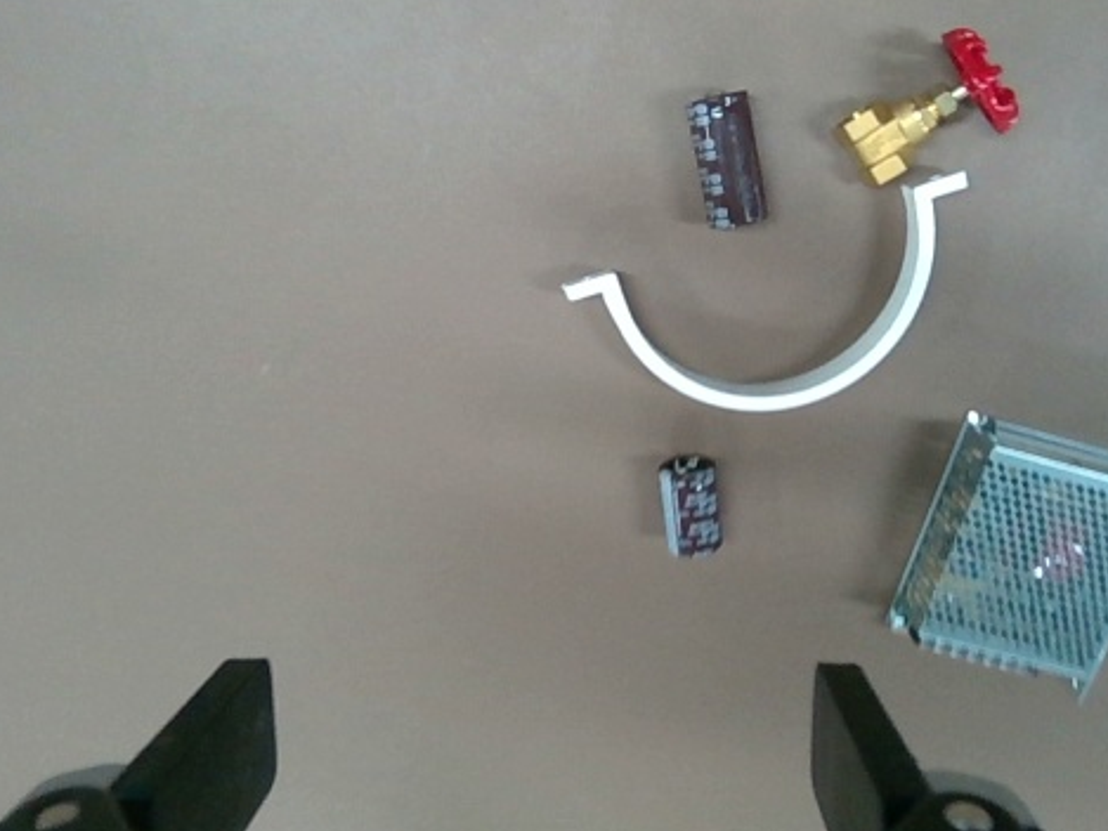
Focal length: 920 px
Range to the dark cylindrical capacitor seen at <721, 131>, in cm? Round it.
42 cm

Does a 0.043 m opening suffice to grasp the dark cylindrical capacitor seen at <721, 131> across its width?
yes

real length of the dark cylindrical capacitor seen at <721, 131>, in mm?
60 mm

